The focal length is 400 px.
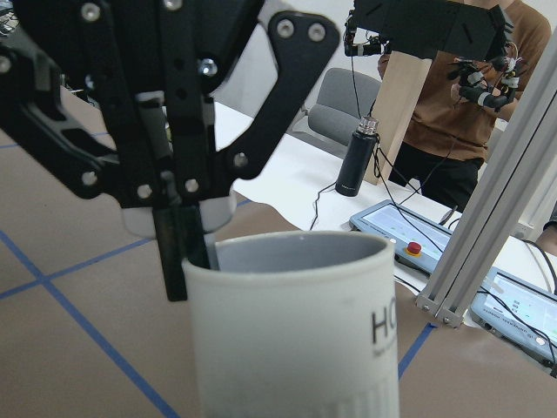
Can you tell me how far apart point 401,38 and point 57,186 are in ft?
3.124

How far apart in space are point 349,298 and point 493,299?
30.98 inches

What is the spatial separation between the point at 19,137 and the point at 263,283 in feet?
0.401

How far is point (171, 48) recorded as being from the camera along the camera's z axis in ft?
0.510

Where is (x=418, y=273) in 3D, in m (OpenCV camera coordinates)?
(0.304, 0.145, 0.885)

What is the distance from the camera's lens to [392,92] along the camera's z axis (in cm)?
119.0

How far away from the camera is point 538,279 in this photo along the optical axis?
3.229ft

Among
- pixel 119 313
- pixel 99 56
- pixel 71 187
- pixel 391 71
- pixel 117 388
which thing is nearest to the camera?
pixel 99 56

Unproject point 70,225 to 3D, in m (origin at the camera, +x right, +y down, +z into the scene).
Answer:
(-0.322, 0.027, 0.619)

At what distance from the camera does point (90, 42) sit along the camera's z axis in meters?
0.155

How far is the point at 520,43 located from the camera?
54.88 inches

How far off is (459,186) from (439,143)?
7.01 inches

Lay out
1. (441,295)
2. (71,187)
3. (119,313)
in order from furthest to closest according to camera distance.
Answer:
(441,295)
(119,313)
(71,187)

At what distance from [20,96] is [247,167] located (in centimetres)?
9.8

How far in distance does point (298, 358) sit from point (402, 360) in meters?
0.418

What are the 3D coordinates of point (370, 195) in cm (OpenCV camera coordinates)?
(27.4, -3.7, 121.6)

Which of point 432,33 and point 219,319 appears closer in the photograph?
point 219,319

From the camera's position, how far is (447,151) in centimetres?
148.6

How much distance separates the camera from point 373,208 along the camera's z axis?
106.8cm

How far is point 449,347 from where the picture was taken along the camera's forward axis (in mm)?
557

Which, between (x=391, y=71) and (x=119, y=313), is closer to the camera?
(x=119, y=313)

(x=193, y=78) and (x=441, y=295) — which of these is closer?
(x=193, y=78)

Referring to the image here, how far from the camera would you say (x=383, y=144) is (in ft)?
4.103
